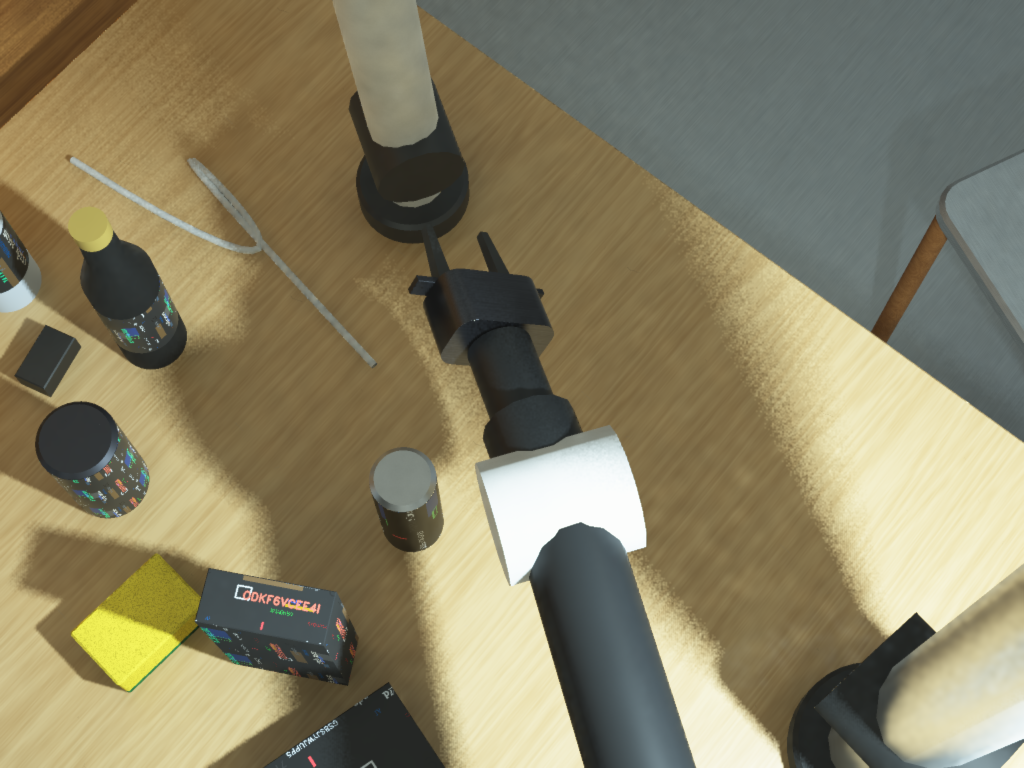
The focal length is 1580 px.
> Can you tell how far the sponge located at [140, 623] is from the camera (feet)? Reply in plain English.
The depth is 4.2 feet.
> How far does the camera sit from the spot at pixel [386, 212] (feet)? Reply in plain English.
Its depth is about 4.7 feet.
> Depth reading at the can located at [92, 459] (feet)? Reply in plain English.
Close to 4.1 feet.
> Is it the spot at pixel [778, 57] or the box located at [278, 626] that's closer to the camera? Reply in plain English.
The box located at [278, 626], by the look of it.
